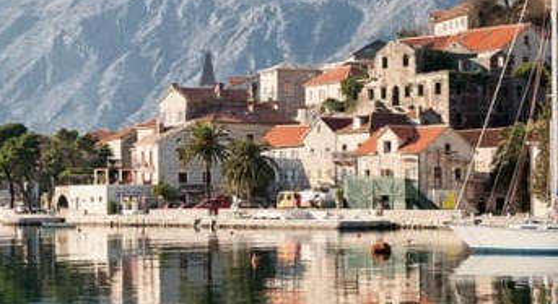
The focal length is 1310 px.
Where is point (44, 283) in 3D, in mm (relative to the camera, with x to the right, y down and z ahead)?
(-10180, 5723, 56437)

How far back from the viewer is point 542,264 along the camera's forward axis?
205ft

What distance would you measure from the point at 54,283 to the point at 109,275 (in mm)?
4351

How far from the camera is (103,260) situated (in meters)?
71.1

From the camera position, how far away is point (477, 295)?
156ft

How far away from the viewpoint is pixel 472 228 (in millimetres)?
68655

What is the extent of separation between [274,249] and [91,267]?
14630mm

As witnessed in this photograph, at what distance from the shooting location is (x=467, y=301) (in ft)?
148

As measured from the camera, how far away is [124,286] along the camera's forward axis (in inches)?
2118

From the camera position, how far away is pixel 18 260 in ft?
240

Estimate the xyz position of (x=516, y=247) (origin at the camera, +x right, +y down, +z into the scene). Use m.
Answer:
(11.98, 4.86, 66.43)

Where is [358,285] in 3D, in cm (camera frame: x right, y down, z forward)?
(317, 532, 5215)

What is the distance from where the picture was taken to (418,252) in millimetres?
72077

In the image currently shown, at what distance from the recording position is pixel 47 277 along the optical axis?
60296 mm
